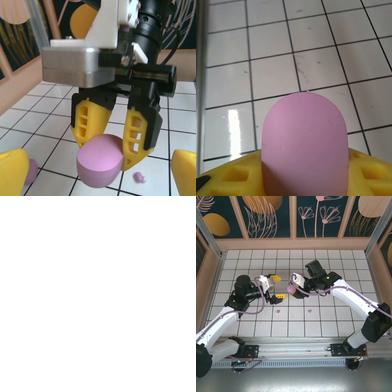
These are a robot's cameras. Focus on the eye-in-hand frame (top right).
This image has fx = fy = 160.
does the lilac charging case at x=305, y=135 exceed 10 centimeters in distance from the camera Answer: no
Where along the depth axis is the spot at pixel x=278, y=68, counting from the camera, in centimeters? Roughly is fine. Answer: approximately 36 centimeters
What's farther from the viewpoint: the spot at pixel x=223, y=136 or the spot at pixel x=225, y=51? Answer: the spot at pixel x=225, y=51
